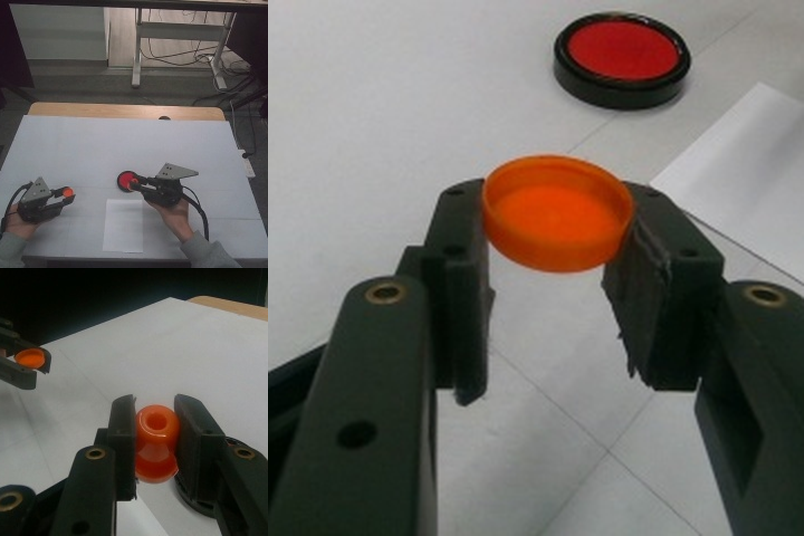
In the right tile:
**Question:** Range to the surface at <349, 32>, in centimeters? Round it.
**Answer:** 27

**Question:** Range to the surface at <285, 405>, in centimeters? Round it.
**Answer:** 7

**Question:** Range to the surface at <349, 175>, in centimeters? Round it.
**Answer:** 20

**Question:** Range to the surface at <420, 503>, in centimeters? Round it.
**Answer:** 5

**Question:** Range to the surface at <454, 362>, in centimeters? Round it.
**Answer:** 9

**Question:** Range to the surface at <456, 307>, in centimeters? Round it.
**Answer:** 8

